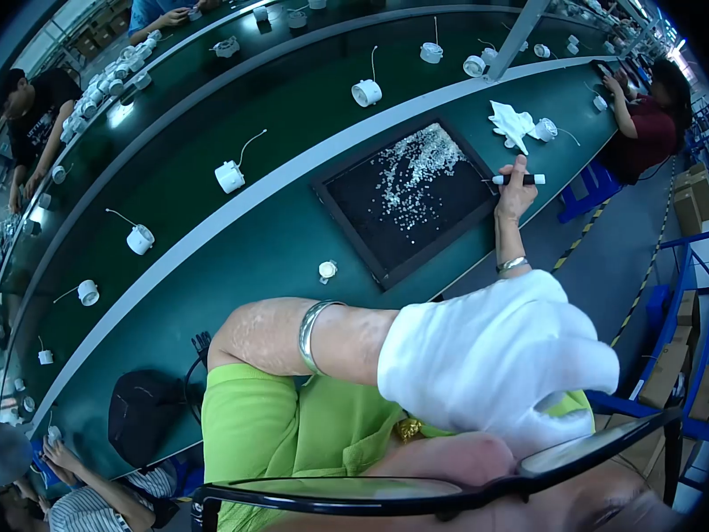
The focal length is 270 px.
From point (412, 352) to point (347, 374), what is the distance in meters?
0.053

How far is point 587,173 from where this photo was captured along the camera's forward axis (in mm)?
1298

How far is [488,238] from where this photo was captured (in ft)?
1.477

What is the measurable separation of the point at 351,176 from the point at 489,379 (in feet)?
1.331

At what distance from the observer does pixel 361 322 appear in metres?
0.176

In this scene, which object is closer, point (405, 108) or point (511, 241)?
point (511, 241)

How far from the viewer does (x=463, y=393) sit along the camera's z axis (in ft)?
0.319

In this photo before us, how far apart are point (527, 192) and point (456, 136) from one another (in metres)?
0.178

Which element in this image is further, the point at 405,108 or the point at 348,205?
the point at 405,108

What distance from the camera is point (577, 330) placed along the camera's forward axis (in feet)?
0.283

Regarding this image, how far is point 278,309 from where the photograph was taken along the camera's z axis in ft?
0.721

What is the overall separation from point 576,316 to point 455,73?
0.684 metres

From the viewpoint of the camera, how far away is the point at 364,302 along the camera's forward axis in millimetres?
433

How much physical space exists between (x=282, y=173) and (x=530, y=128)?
0.585 meters

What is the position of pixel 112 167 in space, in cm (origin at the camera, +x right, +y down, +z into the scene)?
(-61.2, -26.8, 45.5)

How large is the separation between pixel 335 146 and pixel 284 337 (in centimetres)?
36.9

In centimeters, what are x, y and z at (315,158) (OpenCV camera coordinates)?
(-6.5, -18.8, 44.6)

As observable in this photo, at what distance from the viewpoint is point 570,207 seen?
1.323m

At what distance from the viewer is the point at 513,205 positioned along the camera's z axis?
38.9 cm

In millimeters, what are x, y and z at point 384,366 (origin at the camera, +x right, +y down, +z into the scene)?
(18, 57, 149)
